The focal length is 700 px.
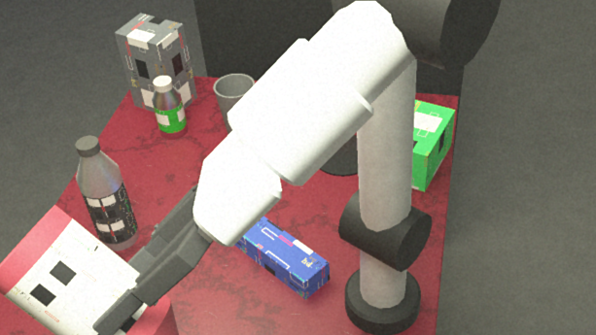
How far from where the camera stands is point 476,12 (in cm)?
43.8

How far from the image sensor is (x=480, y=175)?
2.245 metres

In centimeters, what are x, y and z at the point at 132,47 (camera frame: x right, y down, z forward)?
(-27.9, -20.3, 118.9)

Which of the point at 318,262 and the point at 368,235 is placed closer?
the point at 368,235

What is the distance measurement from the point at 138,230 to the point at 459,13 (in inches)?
28.92

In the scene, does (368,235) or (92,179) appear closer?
(368,235)

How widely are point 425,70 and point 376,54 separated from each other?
1240 millimetres

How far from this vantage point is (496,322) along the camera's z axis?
5.994 ft

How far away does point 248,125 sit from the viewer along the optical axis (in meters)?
0.444

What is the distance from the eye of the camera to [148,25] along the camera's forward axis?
119.9cm

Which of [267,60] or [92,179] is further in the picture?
[267,60]

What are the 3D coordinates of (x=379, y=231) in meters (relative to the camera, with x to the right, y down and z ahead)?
(0.092, 0.072, 0.785)

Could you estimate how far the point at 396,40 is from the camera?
17.09 inches

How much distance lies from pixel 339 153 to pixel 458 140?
1.315 m

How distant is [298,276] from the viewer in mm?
924

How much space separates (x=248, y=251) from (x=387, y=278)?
23.7cm

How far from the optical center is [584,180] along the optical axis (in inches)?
86.61
